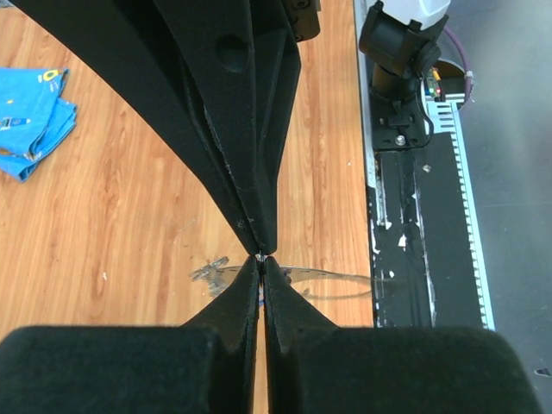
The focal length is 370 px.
> Looking at this photo, what's the depth of pixel (x=55, y=301) in cm?
Looks like 49.4 cm.
> What depth would a depth sensor at the camera report for pixel (x=147, y=223) in cm?
Looks like 51.8 cm.
> Depth-wise, how much farther is pixel (x=348, y=26) than pixel (x=423, y=68) in cm?
My estimate is 17.0 cm.
> depth of pixel (x=137, y=200)
I need it in cm.
Close to 53.2 cm.
> Pixel (x=423, y=68) to pixel (x=137, y=200), how far in cm?
Estimated: 41.0 cm.
> So how far away from us is pixel (x=137, y=277) in this picture in cm?
About 49.3 cm.
> I'm checking: pixel (x=310, y=230) further than 100 cm from the camera? (yes/no)
No
> Report the point-to-point distance between pixel (x=137, y=277) and pixel (x=348, y=26). I need it in cm.
Approximately 49.8 cm.
